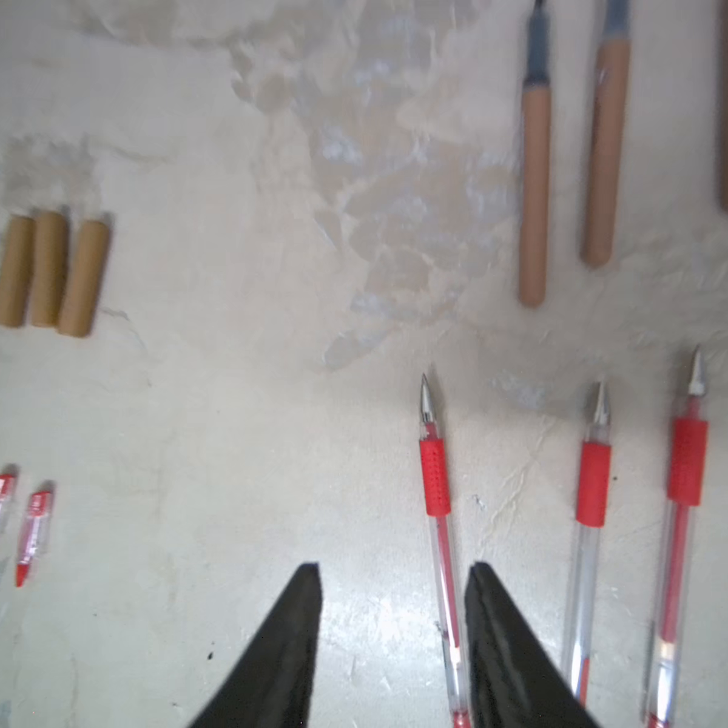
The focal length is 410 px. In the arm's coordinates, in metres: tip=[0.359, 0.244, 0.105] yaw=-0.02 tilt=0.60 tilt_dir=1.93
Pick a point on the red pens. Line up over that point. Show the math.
Red pens: at (593, 504)
Where the gripper would land: (436, 504)
Error right in the picture ≈ 0.061 m
Error up in the picture ≈ 0.003 m
Picture right, in the arm's axes = (cos(yaw), sin(yaw)) = (cos(-0.02), sin(-0.02)) = (1.000, -0.020)
Picture up, in the arm's axes = (-sin(yaw), cos(yaw)) = (0.020, 1.000)
Move = error right × picture right + error up × picture up = 0.061 × (1.000, -0.020) + 0.003 × (0.020, 1.000) = (0.061, 0.002) m
Goal = tip + move = (0.359, 0.244) + (0.061, 0.002) = (0.420, 0.246) m
Length of the move = √(0.061² + 0.002²) = 0.061 m
Lined up already (within 0.02 m)? 0.061 ≥ 0.02, so no
